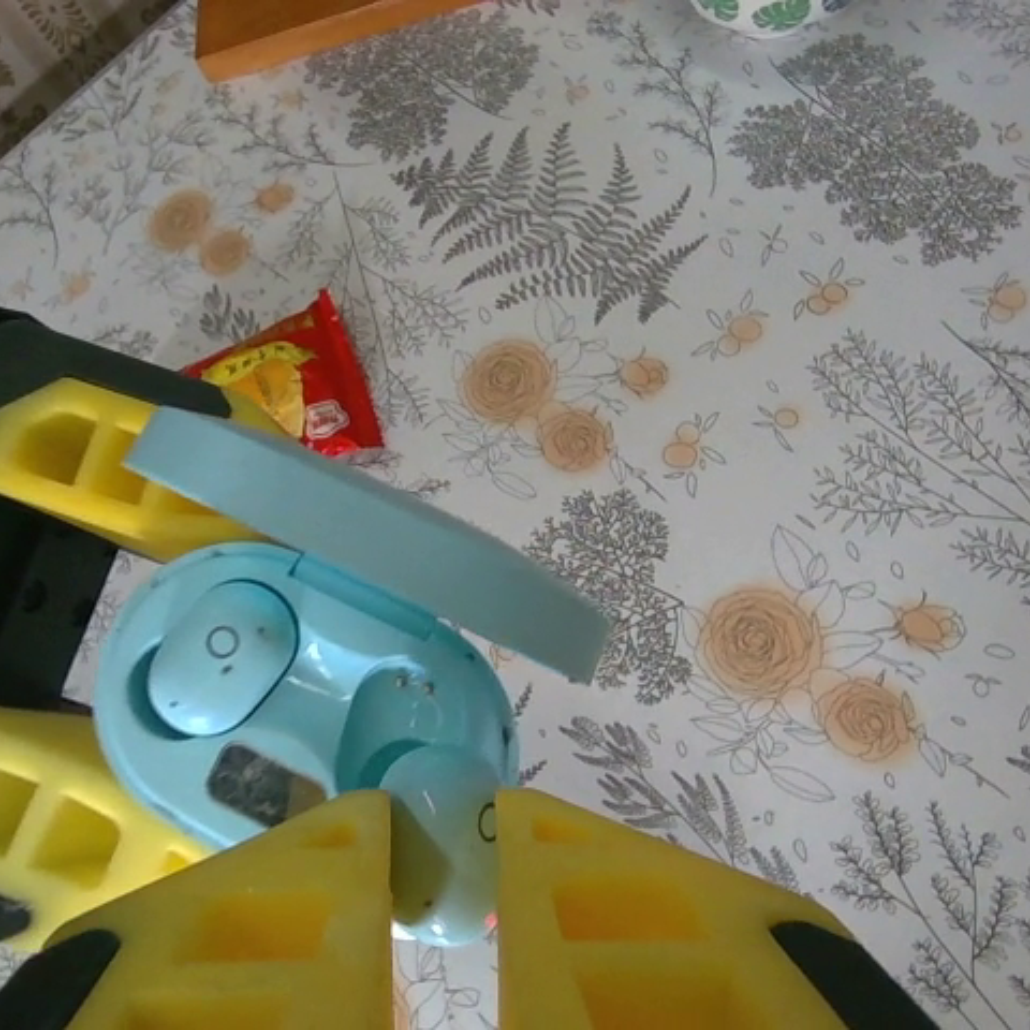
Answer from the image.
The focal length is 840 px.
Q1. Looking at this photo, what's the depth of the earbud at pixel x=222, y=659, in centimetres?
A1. 11

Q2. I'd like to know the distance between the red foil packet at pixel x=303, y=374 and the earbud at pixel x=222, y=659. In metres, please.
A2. 0.28

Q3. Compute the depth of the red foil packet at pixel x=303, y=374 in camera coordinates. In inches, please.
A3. 15

